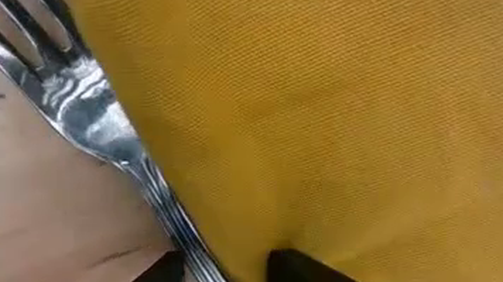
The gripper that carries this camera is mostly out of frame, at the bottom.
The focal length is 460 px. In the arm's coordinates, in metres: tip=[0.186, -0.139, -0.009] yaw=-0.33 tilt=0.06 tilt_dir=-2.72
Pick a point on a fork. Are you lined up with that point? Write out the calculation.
Fork: pixel (88, 110)
Where the gripper would land: (232, 270)
Error right in the image ≈ -0.032 m
Error up in the image ≈ 0.039 m
Image right, in the arm's axes = (cos(yaw), sin(yaw)) = (cos(-0.33), sin(-0.33)) = (0.946, -0.324)
Image up, in the arm's axes = (-sin(yaw), cos(yaw)) = (0.324, 0.946)
Move = error right * image right + error up * image up = -0.032 * (0.946, -0.324) + 0.039 * (0.324, 0.946) = (-0.018, 0.047) m
Goal = tip + move = (0.186, -0.139) + (-0.018, 0.047) = (0.168, -0.092) m
Length of the move = sqrt((-0.018)^2 + 0.047^2) = 0.050 m
Lined up (within 0.02 m)? 0.050 >= 0.02, so no
